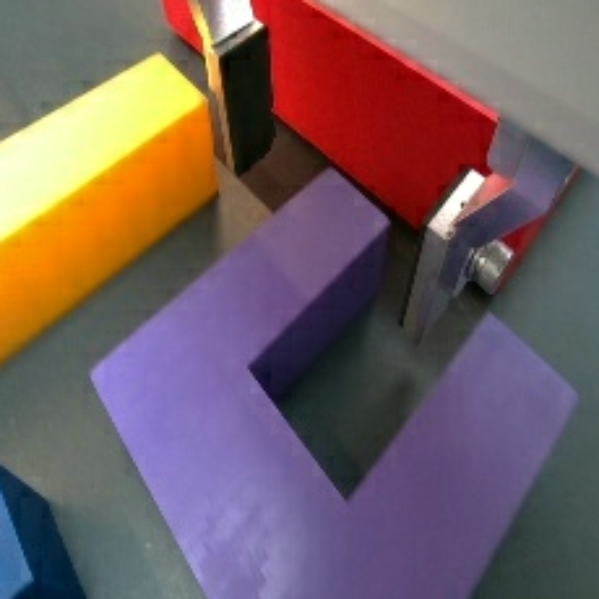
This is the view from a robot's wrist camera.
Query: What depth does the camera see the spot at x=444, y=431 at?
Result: roughly 0.109 m
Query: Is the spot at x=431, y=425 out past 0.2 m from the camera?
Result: no
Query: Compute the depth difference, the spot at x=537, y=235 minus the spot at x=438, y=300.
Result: roughly 0.055 m
